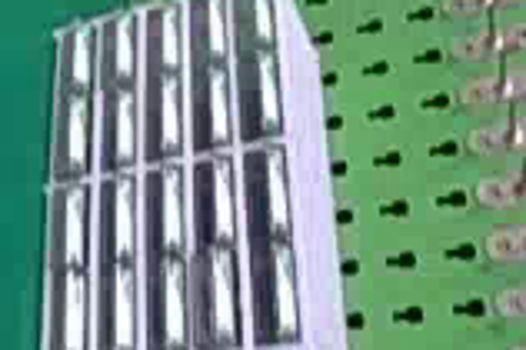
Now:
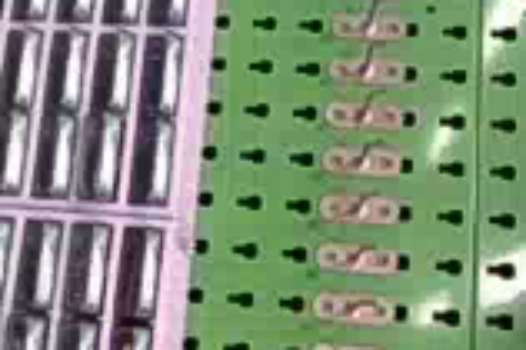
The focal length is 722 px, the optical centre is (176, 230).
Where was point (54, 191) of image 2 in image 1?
[171, 346]
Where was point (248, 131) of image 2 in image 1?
[388, 234]
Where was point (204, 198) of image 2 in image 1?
[354, 320]
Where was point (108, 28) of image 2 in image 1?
[201, 156]
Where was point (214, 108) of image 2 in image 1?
[344, 217]
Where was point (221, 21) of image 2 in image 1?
[332, 122]
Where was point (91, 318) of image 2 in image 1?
out of view
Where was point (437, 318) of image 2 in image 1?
out of view
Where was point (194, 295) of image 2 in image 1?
out of view
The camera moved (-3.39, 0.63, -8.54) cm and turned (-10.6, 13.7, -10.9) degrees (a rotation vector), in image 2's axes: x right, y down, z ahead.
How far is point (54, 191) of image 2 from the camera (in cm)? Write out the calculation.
Match in image 1: (171, 346)
Lens distortion: small
Corrected for the turn = (171, 346) rotated by (10.6, -13.7, 10.9) degrees = (-13, 193)
Disparity in x = -13 − 54 = -67 px
Pixels from centre = -13 − 176 = -189 px
Depth = (focal length × move right − pixels from centre × move ahead) / disparity = (722 × (-3.39) − (-189) × (-8.54)) / (-67) = (-2447.58 − 1614.06) / (-67) = -4061.64 / (-67) = 60.6 cm
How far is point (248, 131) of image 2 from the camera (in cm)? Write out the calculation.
Match in image 1: (388, 234)
Lens distortion: small
Corrected for the turn = (388, 234) rotated by (10.6, -13.7, 10.9) degrees = (220, 125)
Disparity in x = 220 − 248 = -28 px
Pixels from centre = 220 − 176 = 44 px
Depth = (focal length × move right − pixels from centre × move ahead) / disparity = (722 × (-3.39) − 44 × (-8.54)) / (-28) = (-2447.58 − (-375.76)) / (-28) = -2071.82 / (-28) = 74.0 cm
